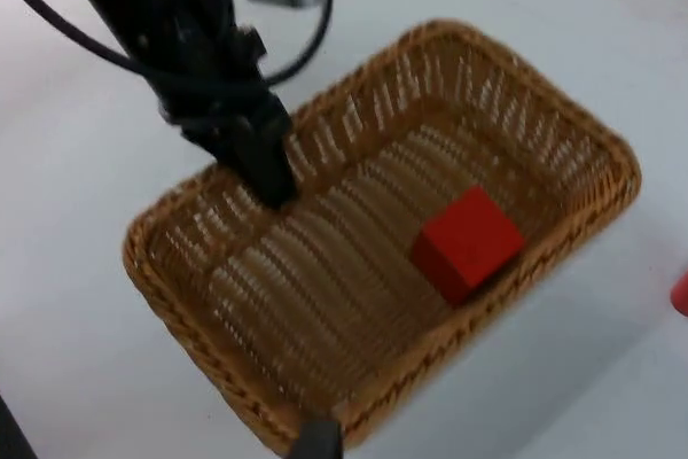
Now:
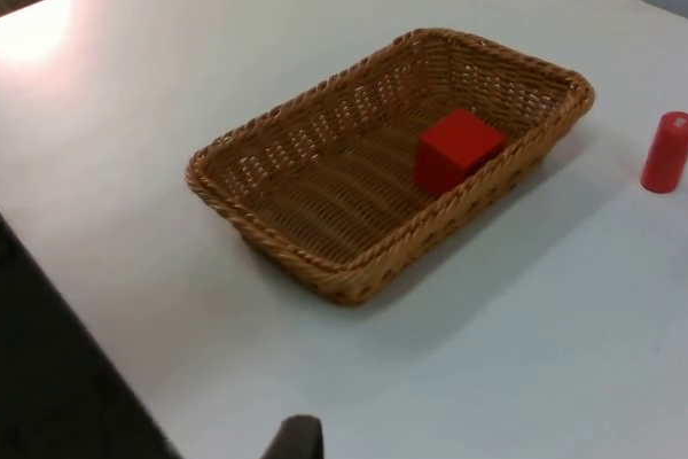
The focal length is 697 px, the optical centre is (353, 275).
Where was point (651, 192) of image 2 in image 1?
[681, 313]
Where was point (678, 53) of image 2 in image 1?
out of view
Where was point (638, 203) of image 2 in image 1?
[668, 333]
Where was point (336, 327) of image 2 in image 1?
out of view
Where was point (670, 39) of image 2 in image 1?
out of view
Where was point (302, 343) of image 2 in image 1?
out of view
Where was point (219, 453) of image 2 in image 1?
out of view
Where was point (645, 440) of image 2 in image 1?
out of view
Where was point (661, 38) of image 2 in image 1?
out of view
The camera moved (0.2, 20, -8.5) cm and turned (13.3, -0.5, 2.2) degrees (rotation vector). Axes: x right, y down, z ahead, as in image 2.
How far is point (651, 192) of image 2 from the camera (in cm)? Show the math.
Same point in image 1: (681, 313)
Lens distortion: small
With the camera's turn undone = (681, 313) rotated by (-13.3, 0.5, -2.2) degrees = (706, 467)
Shift in y = 467 - 192 = 275 px
Pixels from centre = 467 - 275 = 192 px
Depth = (focal length * move down - pixels from centre * move ahead) / shift = (697 * 20 - 192 * (-8.5)) / 275 = (13940 - (-1632)) / 275 = 15572 / 275 = 56.6 cm
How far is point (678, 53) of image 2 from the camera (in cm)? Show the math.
Same point in image 1: out of view, so can't triangulate
Estimated depth: about 69.7 cm
